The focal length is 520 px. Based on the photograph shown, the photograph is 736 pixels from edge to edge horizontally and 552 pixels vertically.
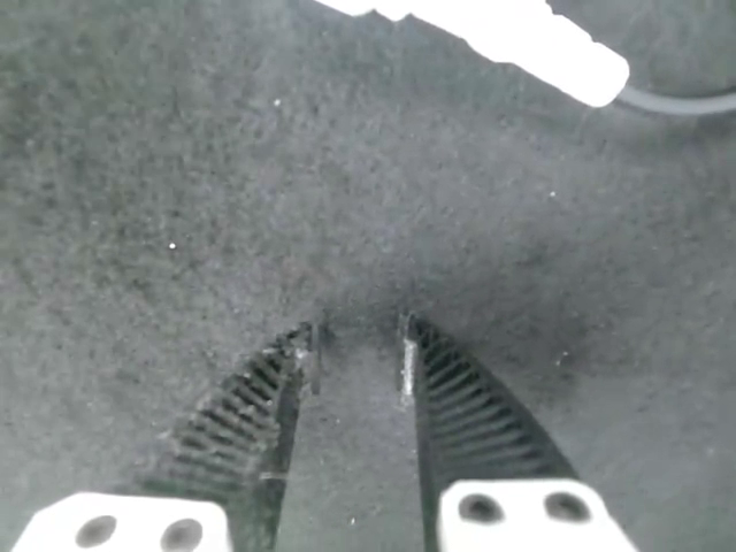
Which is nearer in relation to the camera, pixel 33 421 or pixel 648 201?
pixel 648 201

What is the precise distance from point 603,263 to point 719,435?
6.4 centimetres

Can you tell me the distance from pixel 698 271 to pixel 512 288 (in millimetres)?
41

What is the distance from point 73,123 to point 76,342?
0.179ft

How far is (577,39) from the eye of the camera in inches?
3.84

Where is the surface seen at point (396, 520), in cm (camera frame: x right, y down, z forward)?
(1.0, 7.5, 15.6)

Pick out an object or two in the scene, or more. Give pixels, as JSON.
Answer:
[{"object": "cable", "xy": [518, 35]}]

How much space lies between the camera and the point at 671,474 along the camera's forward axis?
0.145m

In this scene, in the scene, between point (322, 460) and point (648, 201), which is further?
point (322, 460)

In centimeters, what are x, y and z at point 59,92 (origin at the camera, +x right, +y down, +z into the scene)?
(-6.0, -3.5, 10.3)

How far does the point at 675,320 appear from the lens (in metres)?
0.124

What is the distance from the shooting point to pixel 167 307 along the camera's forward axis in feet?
0.410

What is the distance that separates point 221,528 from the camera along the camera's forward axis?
0.237ft

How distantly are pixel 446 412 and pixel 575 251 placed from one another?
0.160ft

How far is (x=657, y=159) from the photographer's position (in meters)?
0.107

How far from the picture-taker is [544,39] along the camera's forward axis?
98mm

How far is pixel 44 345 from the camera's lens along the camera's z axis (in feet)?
0.428
